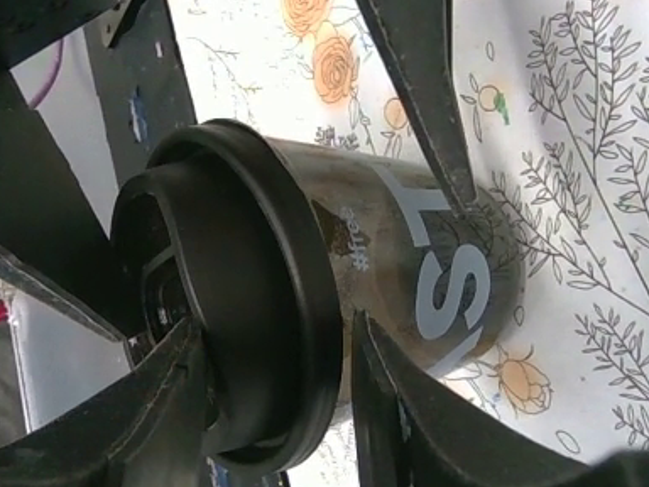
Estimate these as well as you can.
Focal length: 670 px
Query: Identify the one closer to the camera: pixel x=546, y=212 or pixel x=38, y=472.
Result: The closer one is pixel x=38, y=472.
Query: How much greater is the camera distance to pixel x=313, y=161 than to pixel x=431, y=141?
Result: 36 millimeters.
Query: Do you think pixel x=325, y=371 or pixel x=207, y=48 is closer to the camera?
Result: Pixel x=325, y=371, it seems.
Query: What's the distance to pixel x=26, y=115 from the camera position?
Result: Roughly 168 millimeters from the viewpoint.
